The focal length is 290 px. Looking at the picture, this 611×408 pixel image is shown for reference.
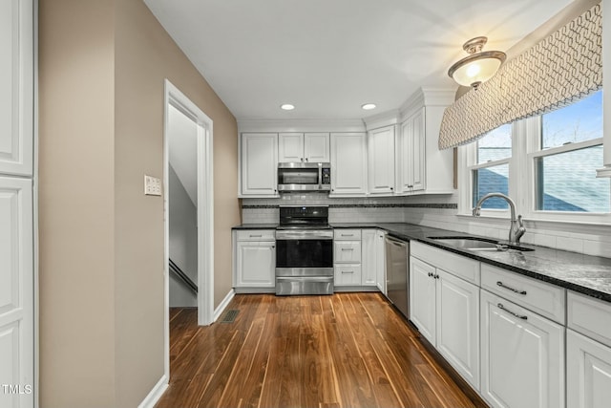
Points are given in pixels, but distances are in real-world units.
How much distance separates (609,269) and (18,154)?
8.94ft

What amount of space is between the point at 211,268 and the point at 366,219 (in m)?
2.52

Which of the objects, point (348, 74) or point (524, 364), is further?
point (348, 74)

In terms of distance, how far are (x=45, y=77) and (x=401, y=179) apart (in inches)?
137

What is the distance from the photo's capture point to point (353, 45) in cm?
221

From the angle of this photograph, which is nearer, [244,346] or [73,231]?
[73,231]

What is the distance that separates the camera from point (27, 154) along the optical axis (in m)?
1.33

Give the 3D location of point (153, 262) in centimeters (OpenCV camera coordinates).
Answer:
(-94, 36, 179)

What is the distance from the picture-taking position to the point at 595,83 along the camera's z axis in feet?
4.86

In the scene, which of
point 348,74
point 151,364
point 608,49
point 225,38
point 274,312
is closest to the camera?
point 608,49

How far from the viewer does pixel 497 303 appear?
1529 millimetres

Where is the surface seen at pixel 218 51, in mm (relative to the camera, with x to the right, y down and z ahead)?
(-688, -1203, 2285)

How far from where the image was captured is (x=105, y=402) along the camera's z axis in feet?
4.58

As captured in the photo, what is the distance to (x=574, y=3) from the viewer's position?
1.79 m

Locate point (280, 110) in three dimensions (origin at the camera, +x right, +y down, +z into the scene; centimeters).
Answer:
(-33, -122, 378)

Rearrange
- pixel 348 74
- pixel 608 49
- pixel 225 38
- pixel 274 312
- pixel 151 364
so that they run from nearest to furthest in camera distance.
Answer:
pixel 608 49, pixel 151 364, pixel 225 38, pixel 348 74, pixel 274 312

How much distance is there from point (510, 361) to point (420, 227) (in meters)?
2.29

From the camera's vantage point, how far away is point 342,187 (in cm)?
425

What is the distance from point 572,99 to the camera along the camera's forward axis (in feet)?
5.34

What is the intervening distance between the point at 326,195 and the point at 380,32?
2.65m

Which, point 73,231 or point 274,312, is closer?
point 73,231

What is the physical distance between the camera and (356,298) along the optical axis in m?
3.75

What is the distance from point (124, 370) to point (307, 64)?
2.48 m
